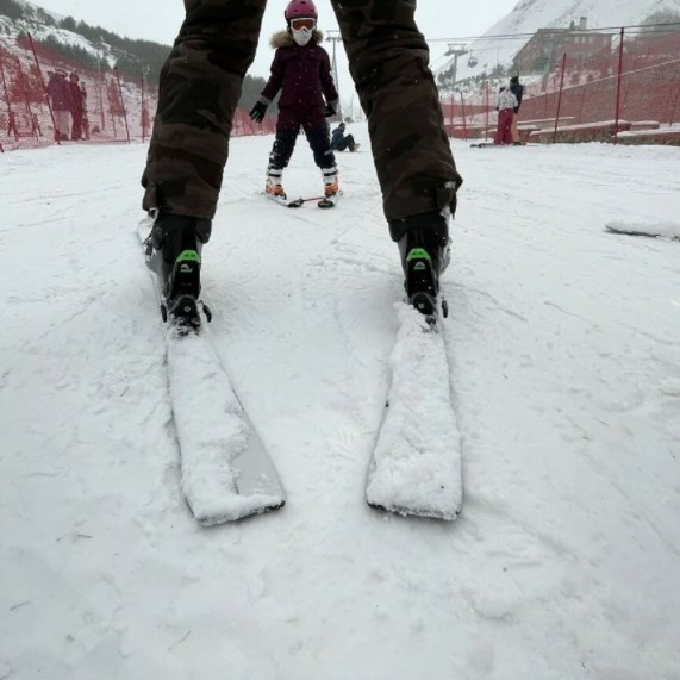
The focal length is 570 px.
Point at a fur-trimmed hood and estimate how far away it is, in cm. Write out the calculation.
Location: (289, 41)
Endpoints: (270, 41), (323, 37)
Span in pixels = √((323 − 270)² + (41 − 37)²) = 53 px
Physical span ≈ 28.1 cm
Distance from the camera = focal length × physical span / span in pixels = 570 × 28.1 / 53 = 302.2 cm
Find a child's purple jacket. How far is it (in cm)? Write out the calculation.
Location: (300, 79)
Endpoints: (287, 31), (309, 122)
Span in pixels = √((309 − 287)² + (122 − 31)²) = 94 px
Physical span ≈ 50.2 cm
Distance from the camera = focal length × physical span / span in pixels = 570 × 50.2 / 94 = 304.4 cm
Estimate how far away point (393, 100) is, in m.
1.391
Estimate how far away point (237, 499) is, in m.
1.031
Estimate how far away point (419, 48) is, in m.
1.400
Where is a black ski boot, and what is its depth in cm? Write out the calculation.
Location: (180, 266)
Endpoints: (174, 214), (185, 330)
Span in pixels = √((185 − 174)² + (330 − 214)²) = 117 px
Physical span ≈ 28.0 cm
Distance from the camera = focal length × physical span / span in pixels = 570 × 28.0 / 117 = 136.4 cm
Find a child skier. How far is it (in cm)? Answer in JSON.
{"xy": [299, 98], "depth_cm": 309.0}
